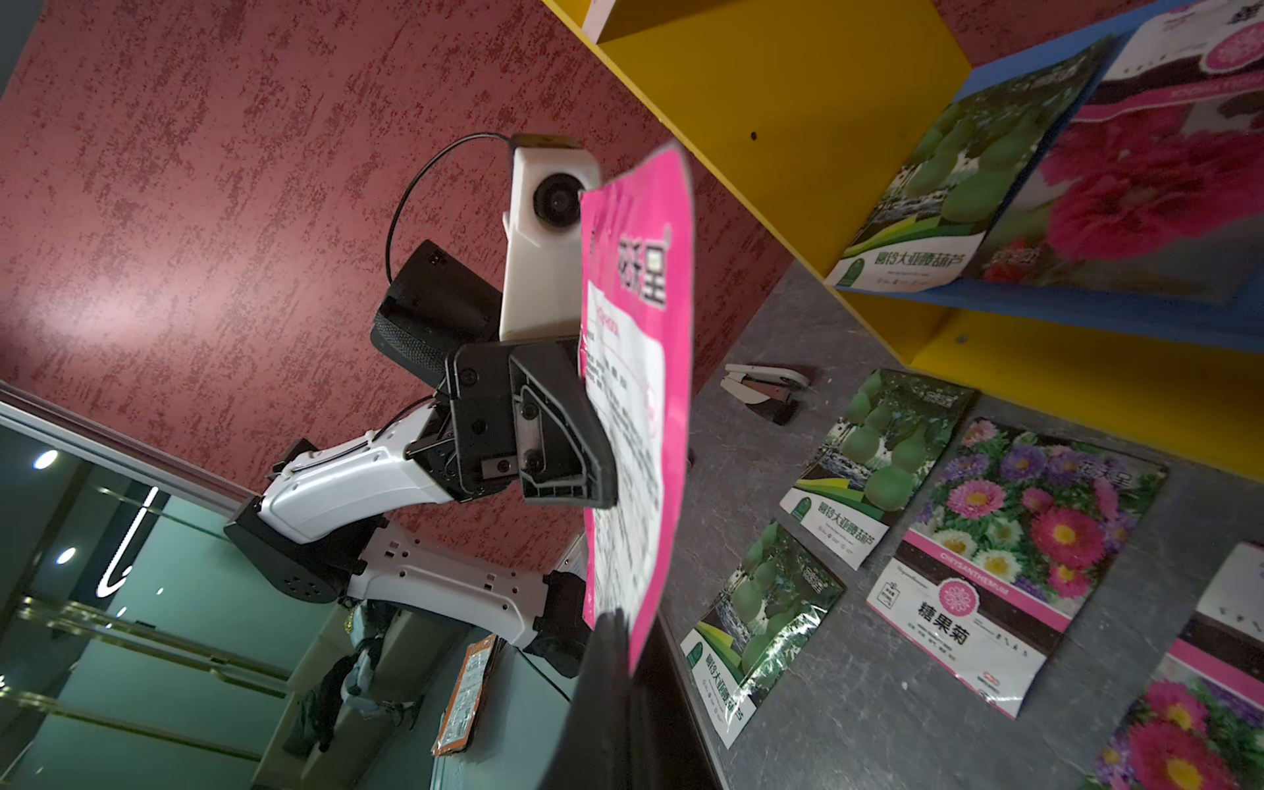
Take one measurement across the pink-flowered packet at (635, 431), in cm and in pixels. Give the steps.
Actual span ≈ 7.8 cm
Endpoints: (633, 668), (638, 166)
Apparent span = sqrt((638 - 633)^2 + (668 - 166)^2) = 502 px
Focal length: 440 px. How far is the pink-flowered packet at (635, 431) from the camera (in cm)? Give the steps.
Depth = focal length * actual span / apparent span = 440 * 7.8 / 502 = 6.8 cm
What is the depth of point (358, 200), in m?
0.63
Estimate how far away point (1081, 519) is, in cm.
28.6
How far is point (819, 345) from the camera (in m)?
0.58
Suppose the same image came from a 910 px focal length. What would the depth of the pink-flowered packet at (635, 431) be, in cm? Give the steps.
Depth = focal length * actual span / apparent span = 910 * 7.8 / 502 = 14.1 cm
